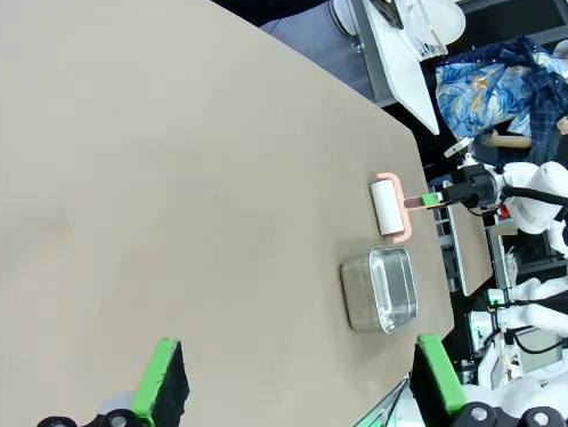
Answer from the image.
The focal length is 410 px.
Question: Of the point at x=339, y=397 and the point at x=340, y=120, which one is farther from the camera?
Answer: The point at x=340, y=120 is more distant.

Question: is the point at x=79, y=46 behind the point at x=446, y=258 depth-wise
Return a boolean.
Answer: False

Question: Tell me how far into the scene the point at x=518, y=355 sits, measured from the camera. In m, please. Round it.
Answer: About 2.49 m.

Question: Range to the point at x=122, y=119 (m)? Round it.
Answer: Close to 0.34 m.

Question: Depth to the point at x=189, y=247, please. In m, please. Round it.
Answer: About 0.38 m from the camera.

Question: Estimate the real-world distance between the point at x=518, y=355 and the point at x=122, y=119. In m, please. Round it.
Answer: My estimate is 3.01 m.

